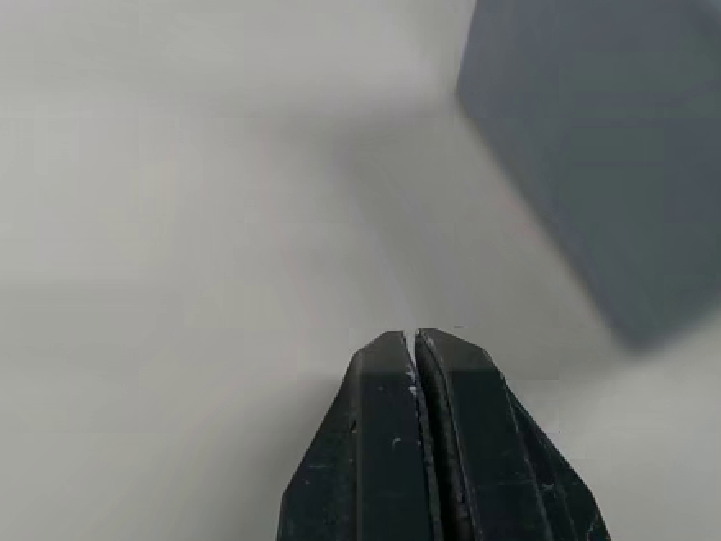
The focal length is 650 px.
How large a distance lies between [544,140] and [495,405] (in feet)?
0.217

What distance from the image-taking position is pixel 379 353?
0.081 meters

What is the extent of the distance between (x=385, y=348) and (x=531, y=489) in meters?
0.027

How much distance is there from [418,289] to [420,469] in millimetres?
59

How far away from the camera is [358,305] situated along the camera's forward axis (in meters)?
0.117

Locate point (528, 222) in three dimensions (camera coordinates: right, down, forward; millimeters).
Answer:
(33, -10, 129)

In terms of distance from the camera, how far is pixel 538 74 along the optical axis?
0.115 m

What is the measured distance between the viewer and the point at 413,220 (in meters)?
0.127

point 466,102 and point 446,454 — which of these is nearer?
point 446,454

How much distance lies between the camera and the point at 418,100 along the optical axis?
0.468ft

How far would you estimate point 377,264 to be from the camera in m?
0.122

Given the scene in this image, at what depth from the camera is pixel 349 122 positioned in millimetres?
139

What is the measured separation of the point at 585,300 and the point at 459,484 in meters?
0.069

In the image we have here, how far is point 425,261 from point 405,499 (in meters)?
0.067

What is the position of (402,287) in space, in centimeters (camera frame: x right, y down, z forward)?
(0.8, 0.3, 12.0)

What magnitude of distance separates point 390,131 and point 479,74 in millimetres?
21

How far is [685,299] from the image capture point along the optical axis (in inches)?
4.09

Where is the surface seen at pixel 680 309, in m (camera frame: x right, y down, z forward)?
(0.053, 0.006, 0.107)

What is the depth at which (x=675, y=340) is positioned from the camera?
11.4 cm
